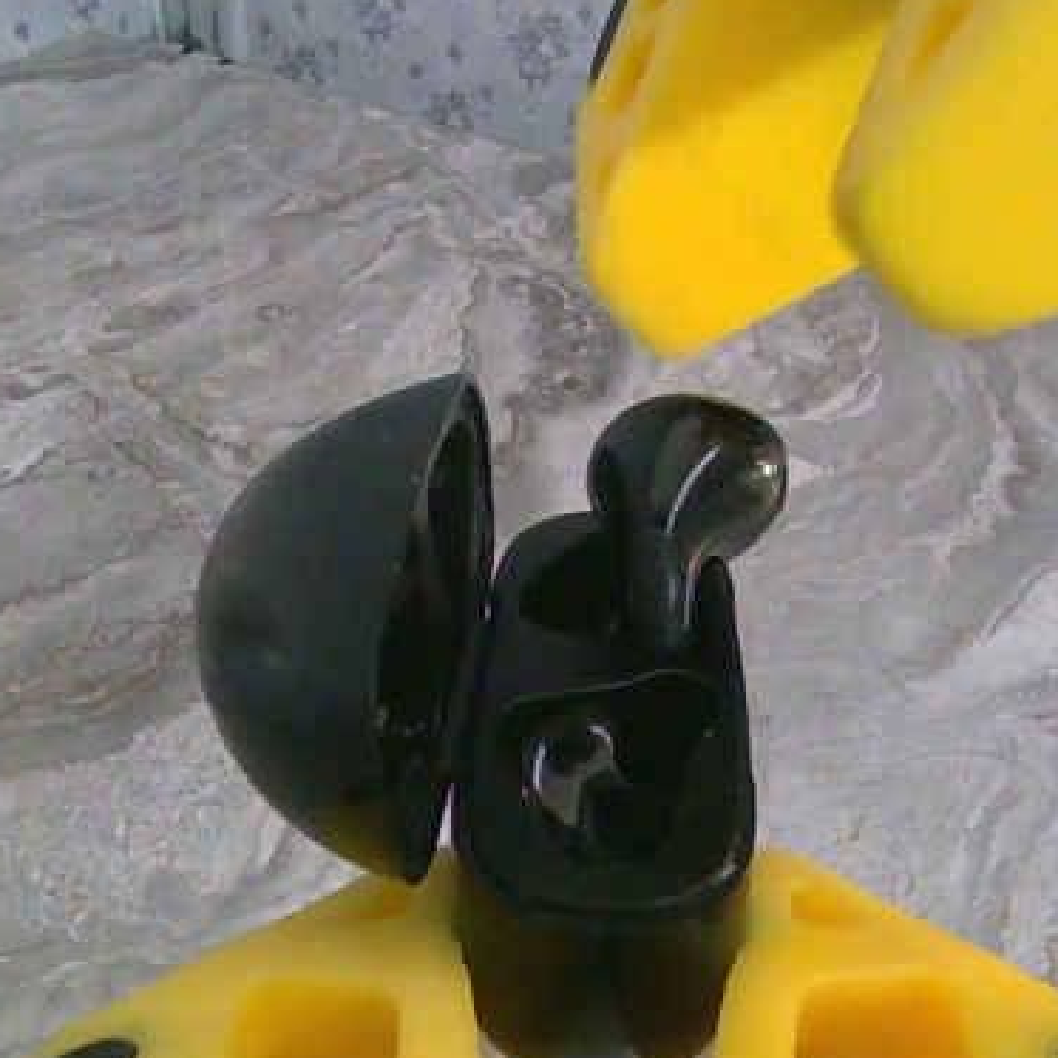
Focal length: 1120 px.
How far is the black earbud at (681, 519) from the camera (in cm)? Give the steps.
True size ≈ 1.4 cm
Edge pixels: (592, 459), (733, 554)
Size in the image = sqrt((733 - 592)^2 + (554 - 459)^2) = 170 px
Distance = focal length * true size / size in the image = 1120 * 1.4 / 170 = 9.2 cm
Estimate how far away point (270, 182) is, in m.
0.58
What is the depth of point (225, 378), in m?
0.45
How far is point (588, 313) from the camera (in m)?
0.53
